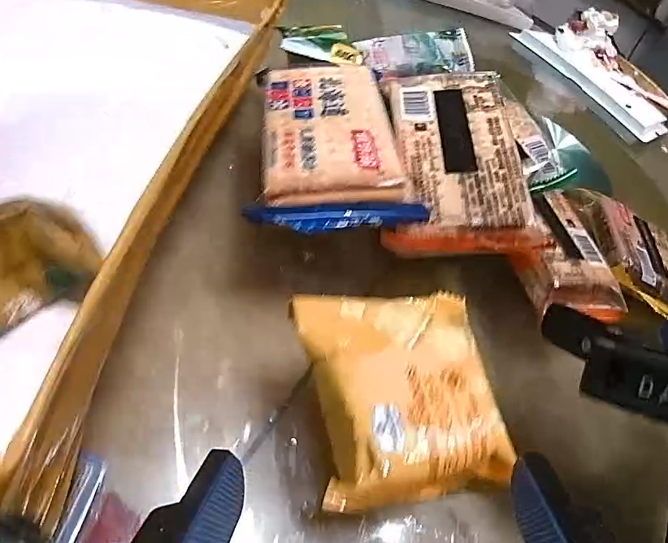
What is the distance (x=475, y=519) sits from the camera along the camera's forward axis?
0.589 feet

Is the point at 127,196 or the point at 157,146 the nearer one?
the point at 127,196

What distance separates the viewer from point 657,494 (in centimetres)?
21.5

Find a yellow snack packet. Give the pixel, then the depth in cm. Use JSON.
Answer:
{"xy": [404, 400], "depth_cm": 13.5}

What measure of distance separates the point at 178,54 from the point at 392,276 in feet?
0.578

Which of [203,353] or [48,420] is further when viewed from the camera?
[203,353]

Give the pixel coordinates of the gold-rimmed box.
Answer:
(149, 229)

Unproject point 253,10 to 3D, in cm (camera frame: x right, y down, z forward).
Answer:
(-5.4, -16.9, 28.9)

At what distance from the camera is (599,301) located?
22.5 cm

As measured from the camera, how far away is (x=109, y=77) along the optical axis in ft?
0.749

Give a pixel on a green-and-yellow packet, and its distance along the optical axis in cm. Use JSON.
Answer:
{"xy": [2, 266], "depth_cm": 12.5}

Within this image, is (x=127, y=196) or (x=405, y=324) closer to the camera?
(x=405, y=324)

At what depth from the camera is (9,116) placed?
190 millimetres

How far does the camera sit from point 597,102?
553mm

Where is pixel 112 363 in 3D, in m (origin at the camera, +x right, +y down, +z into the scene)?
(-0.084, 0.033, 0.174)

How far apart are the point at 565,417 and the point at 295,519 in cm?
15.0

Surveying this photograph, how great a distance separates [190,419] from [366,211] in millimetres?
101

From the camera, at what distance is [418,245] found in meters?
0.200

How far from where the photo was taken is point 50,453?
0.092 meters

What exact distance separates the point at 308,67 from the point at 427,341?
0.558 feet
